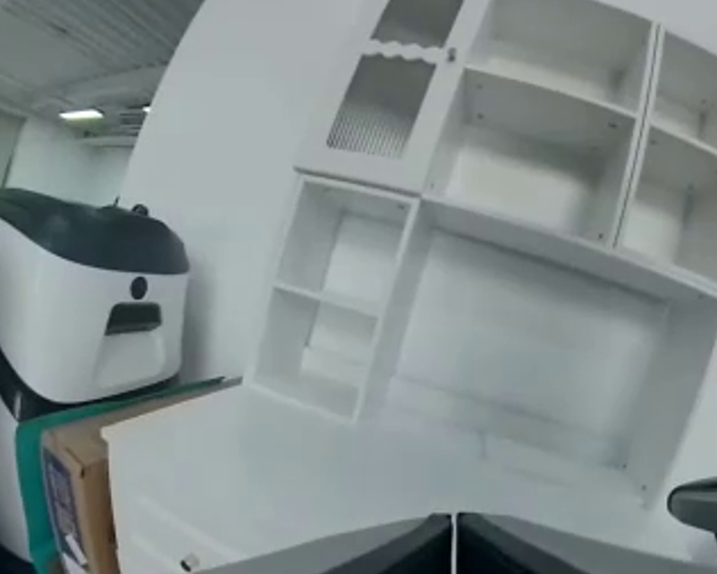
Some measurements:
Input: Of point 275,534 and point 416,366, which one is farther from the camera?
Output: point 416,366
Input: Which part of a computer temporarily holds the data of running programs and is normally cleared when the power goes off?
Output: RAM
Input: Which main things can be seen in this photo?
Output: Desk with shelves, rounded machine, cardboard box, ceiling light, gripper
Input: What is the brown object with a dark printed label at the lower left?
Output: A cardboard box
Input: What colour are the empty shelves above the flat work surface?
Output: The shelves are white.
